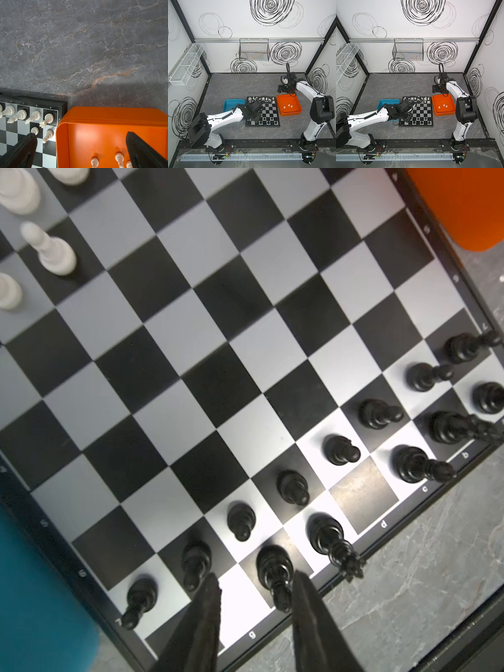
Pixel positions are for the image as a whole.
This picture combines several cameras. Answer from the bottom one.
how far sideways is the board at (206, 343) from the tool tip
2.6 centimetres to the left

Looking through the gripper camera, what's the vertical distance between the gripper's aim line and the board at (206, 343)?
5.6 centimetres up

